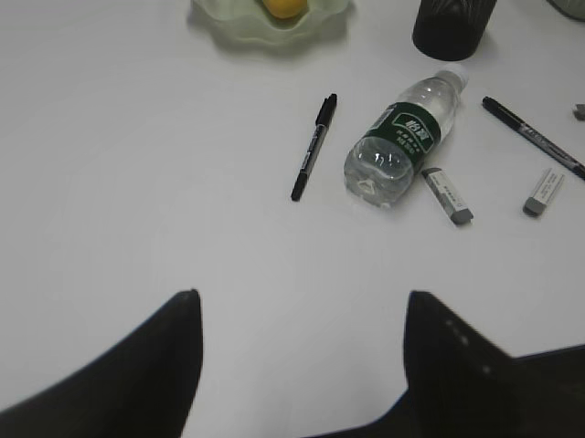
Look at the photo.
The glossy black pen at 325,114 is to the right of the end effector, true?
Yes

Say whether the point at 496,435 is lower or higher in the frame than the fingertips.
Lower

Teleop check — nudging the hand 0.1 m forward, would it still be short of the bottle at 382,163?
Yes

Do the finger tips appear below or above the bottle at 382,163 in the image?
Below

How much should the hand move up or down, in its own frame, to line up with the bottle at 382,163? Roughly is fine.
0.03 m down

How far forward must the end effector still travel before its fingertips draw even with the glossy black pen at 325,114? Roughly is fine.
0.36 m

